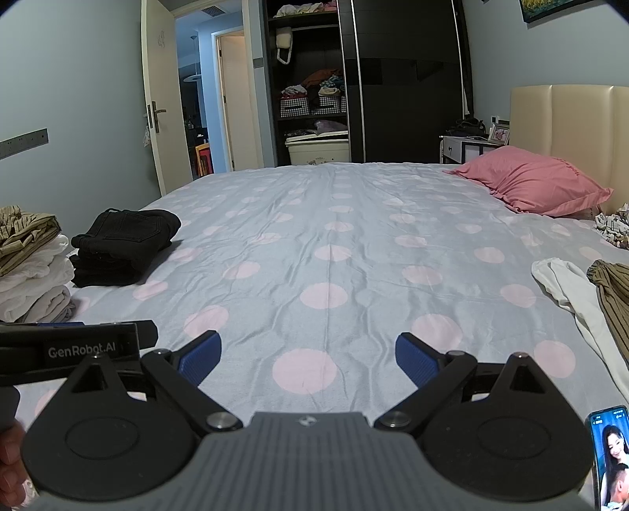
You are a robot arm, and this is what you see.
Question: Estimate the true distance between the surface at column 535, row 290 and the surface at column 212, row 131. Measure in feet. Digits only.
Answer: 12.8

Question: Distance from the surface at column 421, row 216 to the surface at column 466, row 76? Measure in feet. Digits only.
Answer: 7.0

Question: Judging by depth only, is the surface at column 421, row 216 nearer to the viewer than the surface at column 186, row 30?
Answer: yes

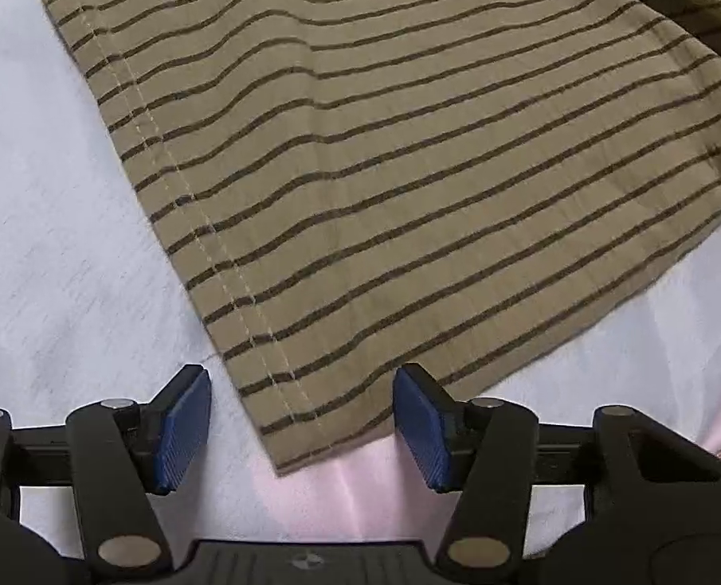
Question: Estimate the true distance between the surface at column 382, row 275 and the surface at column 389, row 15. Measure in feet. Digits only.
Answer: 0.3

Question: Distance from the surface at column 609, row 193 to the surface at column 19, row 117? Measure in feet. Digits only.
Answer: 0.7

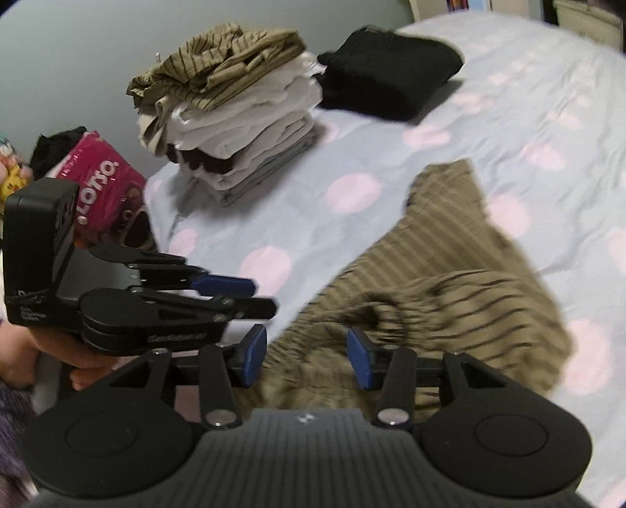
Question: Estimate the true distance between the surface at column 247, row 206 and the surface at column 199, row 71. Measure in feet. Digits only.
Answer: 0.7

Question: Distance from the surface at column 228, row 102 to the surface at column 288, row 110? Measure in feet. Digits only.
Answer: 0.3

